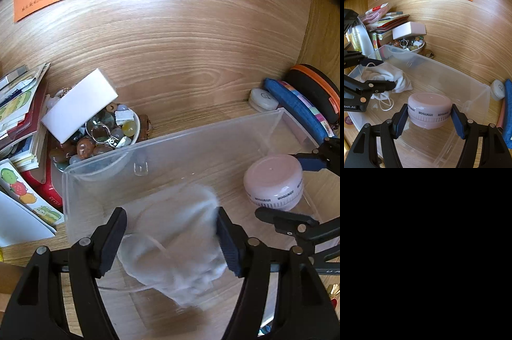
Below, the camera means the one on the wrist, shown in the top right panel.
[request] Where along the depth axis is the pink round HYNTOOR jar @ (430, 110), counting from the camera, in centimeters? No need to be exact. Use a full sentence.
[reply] The distance from the camera to the pink round HYNTOOR jar @ (430, 110) is 8 cm.
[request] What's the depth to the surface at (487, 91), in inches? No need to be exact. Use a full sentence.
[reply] Seen from the camera, the surface at (487, 91) lies at a depth of 4 in.
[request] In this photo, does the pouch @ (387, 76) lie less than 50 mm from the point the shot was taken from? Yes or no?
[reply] no
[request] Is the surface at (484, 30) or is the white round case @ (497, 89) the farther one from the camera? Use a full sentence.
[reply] Of the pair the surface at (484, 30) and the white round case @ (497, 89), the one farther out is the white round case @ (497, 89).
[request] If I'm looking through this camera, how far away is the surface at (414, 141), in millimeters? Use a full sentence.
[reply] From the viewpoint of this photo, the surface at (414, 141) is 119 mm away.
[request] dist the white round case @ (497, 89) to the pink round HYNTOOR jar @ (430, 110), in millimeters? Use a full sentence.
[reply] The vector from the white round case @ (497, 89) to the pink round HYNTOOR jar @ (430, 110) has a length of 221 mm.
